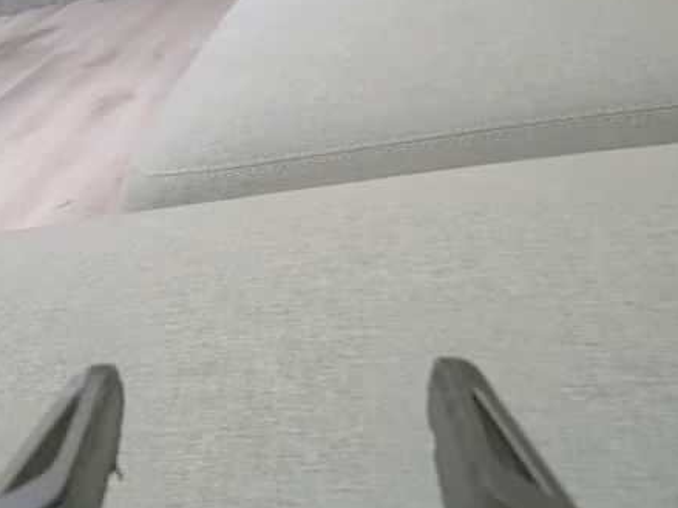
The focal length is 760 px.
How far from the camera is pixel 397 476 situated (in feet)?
0.675

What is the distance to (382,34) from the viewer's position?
677 mm

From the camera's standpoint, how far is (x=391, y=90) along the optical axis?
1.946 feet

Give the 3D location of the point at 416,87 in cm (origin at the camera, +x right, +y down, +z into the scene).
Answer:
(5.6, -12.3, 59.0)

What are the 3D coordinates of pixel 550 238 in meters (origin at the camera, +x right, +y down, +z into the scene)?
(0.083, -0.005, 0.312)

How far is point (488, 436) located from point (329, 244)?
24.6 centimetres

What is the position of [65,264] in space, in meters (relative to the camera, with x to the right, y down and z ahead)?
(-0.134, 0.005, 0.364)

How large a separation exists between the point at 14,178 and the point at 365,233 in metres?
1.489

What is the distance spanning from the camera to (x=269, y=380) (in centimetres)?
24.8

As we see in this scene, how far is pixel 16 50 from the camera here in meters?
2.904

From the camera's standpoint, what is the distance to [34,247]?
0.397 m

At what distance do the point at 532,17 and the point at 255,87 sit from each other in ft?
0.753

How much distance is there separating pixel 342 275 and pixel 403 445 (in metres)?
0.101

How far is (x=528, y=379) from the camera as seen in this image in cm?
23.3

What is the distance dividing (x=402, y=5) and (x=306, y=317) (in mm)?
537

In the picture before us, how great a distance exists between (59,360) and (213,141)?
34.2 cm

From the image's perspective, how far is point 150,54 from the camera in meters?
2.401

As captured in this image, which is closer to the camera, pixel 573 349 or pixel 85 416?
pixel 85 416

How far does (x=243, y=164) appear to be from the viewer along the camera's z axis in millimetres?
575
